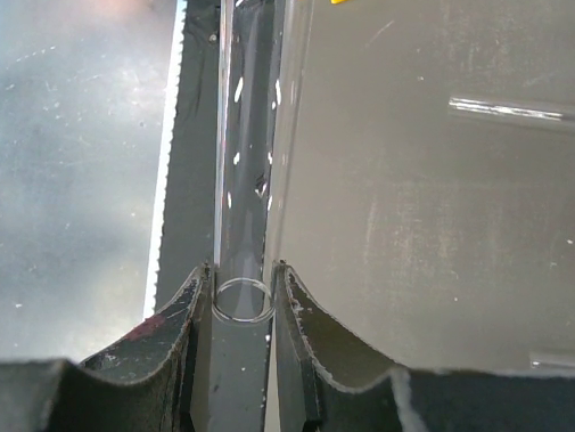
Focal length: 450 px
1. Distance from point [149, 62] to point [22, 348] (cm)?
~33.2 cm
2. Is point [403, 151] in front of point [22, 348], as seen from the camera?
yes
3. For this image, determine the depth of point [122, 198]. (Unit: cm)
~42.3 cm
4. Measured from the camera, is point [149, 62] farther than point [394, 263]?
yes
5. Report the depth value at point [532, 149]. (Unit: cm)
~28.6 cm
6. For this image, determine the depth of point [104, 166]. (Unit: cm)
~43.8 cm
